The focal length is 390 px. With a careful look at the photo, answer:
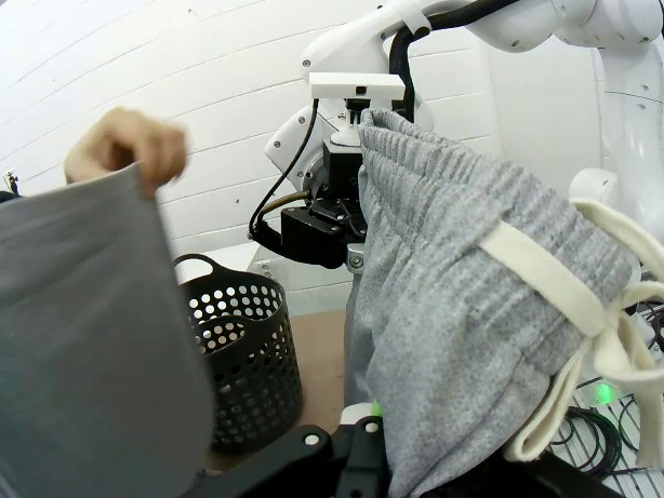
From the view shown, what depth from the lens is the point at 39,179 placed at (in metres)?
1.671

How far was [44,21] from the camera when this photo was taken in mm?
1335

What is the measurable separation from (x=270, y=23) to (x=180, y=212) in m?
0.923

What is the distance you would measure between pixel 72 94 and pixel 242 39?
90.1cm

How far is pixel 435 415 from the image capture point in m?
0.078

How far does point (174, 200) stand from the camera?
1.672 m

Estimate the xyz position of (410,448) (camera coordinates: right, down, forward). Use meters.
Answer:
(0.017, 0.044, 0.078)

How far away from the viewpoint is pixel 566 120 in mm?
1442

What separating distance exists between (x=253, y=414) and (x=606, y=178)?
653 millimetres

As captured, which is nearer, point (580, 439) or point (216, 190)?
point (580, 439)

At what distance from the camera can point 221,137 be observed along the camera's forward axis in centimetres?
157.8

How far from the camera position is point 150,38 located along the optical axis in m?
1.425

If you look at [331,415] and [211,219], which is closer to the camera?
[331,415]

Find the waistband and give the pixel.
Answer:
(470,192)

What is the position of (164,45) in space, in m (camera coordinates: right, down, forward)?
(-0.728, -0.891, 1.441)

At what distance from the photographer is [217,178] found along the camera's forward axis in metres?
1.631

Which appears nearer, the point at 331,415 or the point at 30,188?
the point at 331,415

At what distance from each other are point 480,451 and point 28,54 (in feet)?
7.688
